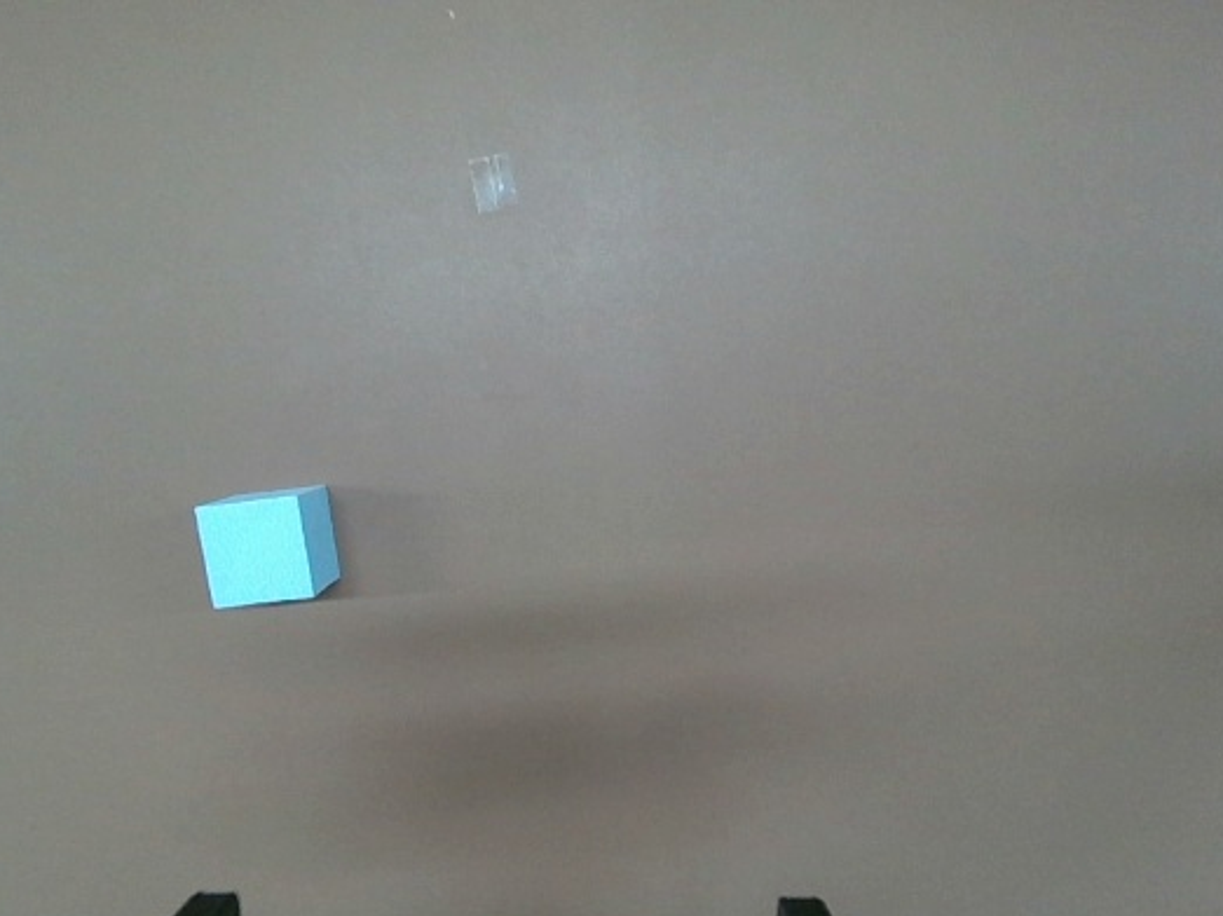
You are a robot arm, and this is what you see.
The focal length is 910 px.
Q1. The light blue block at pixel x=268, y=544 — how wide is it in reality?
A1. 7.5 centimeters

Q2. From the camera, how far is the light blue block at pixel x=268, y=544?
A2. 51.2 centimeters

